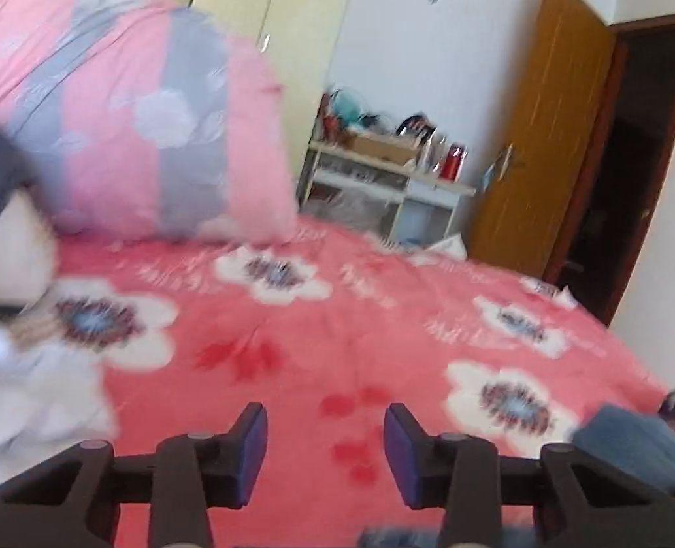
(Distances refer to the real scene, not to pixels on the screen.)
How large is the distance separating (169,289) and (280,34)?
178.3 cm

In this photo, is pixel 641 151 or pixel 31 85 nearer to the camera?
pixel 31 85

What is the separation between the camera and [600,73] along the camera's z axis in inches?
100.28

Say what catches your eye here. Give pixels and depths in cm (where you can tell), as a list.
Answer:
- blue garment (630, 442)
- bedspread (323, 338): 71.2 cm

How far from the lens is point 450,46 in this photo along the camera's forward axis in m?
2.54

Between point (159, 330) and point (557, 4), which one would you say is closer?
point (159, 330)

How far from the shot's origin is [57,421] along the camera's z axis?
1.120 ft

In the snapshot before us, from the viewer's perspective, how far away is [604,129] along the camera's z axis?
2707mm

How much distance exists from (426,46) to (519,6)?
66.8 cm

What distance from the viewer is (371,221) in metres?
2.13

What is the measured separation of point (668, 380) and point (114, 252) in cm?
205.7

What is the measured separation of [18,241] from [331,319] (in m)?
0.48

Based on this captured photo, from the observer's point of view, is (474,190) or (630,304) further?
(474,190)

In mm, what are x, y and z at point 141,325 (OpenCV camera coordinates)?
(-252, 65, 590)

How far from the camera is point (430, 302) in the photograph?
100.1cm

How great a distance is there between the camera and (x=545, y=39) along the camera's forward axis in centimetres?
225.1

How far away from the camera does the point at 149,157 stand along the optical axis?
2.564 feet

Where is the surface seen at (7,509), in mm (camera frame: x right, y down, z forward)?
(-53, 37, 59)
